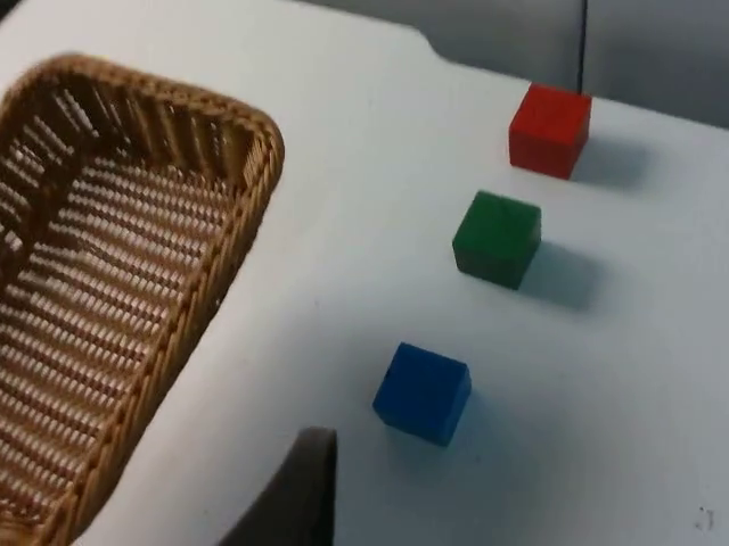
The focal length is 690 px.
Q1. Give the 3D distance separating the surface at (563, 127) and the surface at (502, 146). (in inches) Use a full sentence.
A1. The real-world distance between the surface at (563, 127) and the surface at (502, 146) is approximately 2.8 in.

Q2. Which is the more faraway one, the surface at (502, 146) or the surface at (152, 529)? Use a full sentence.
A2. Between the surface at (502, 146) and the surface at (152, 529), the object deeper in the scene is the surface at (502, 146).

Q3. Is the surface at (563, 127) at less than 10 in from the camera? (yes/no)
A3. No

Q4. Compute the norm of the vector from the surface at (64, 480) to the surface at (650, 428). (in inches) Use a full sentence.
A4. The straight-line distance between the surface at (64, 480) and the surface at (650, 428) is 14.4 in.

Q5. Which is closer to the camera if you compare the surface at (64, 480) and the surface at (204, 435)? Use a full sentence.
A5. Measured from the camera, the closer of the surface at (64, 480) and the surface at (204, 435) is the surface at (64, 480).

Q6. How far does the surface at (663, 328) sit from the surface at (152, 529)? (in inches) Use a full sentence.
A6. The Euclidean distance from the surface at (152, 529) to the surface at (663, 328) measures 15.6 in.

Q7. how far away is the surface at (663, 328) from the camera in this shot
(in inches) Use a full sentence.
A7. The distance from the camera to the surface at (663, 328) is 19.6 in.

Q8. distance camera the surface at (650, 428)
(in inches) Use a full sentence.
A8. The camera is separated from the surface at (650, 428) by 18.4 in.

